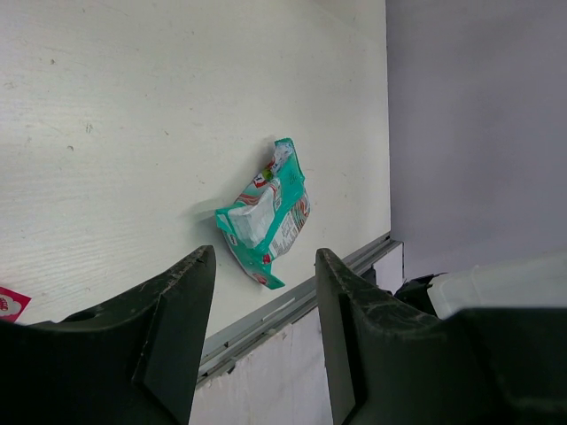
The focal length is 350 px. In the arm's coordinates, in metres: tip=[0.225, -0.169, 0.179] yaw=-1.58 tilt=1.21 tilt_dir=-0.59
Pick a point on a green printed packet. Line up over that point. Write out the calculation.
Green printed packet: pixel (260, 226)
Where the gripper would land: (76, 240)
Offset right in the picture ≈ 0.165 m
Offset up in the picture ≈ 0.009 m
Picture right, in the arm's axes = (cos(yaw), sin(yaw)) = (cos(-1.58), sin(-1.58)) = (-0.009, -1.000)
Picture up, in the arm's axes = (-sin(yaw), cos(yaw)) = (1.000, -0.009)
Move = offset right * picture right + offset up * picture up = 0.165 * (-0.009, -1.000) + 0.009 * (1.000, -0.009) = (0.008, -0.165) m
Target = tip + move = (0.225, -0.169) + (0.008, -0.165) = (0.233, -0.334) m
Distance to move = sqrt(0.008^2 + (-0.165)^2) = 0.165 m
Lined up to begin with (within 0.02 m)? 0.165 >= 0.02, so no
